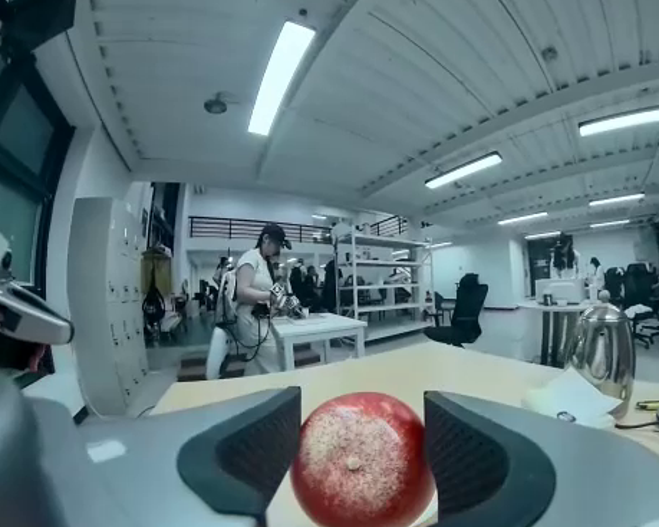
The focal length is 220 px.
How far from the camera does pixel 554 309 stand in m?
1.244

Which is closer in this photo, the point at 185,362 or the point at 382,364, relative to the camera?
the point at 382,364

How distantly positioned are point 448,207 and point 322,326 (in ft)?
13.813

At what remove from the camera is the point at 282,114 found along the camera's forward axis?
1.971m

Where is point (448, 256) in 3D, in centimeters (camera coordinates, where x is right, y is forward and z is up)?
(311.5, 514.9, 23.7)

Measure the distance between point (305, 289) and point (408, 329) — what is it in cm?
233.9

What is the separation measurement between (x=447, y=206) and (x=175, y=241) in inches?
304.20

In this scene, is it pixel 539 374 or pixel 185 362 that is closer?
pixel 539 374

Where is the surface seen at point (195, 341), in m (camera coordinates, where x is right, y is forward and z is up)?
(-2.045, 2.950, -1.115)

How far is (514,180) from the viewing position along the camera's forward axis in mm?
2958

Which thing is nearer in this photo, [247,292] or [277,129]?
[247,292]

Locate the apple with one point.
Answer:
(361, 463)

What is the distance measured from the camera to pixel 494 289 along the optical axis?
4224mm

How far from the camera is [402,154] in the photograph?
2.824m

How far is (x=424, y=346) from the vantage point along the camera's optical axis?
0.786m

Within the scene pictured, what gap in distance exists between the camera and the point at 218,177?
3.063 meters

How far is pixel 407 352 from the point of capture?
74.4 cm

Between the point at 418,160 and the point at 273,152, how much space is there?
1.881 m
